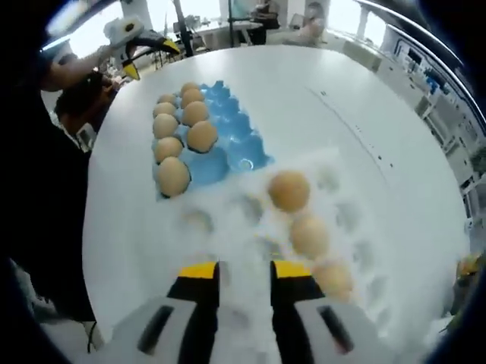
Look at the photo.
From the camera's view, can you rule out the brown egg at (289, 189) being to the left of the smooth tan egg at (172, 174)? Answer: yes
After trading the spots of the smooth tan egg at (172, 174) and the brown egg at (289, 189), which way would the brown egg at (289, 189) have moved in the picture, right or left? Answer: left
